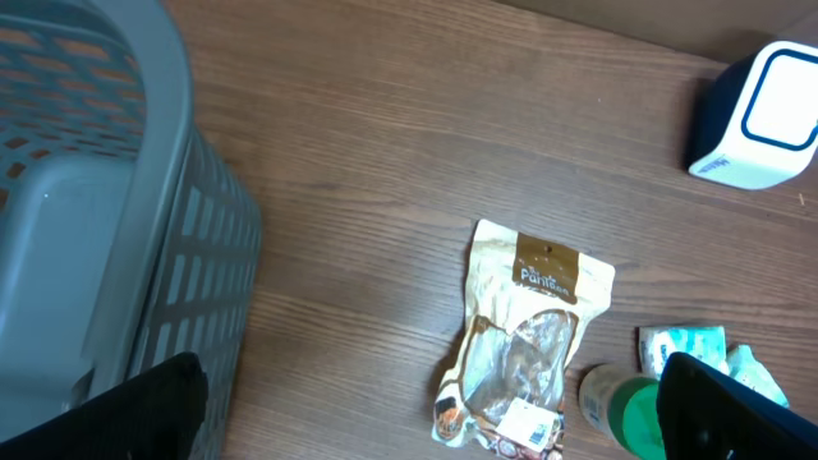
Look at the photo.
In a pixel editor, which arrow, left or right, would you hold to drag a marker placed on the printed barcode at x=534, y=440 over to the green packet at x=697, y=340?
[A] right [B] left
[A] right
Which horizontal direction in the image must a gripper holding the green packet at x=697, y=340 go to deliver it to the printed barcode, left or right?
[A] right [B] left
[B] left
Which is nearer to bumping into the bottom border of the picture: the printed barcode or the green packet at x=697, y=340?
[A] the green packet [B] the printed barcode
[B] the printed barcode
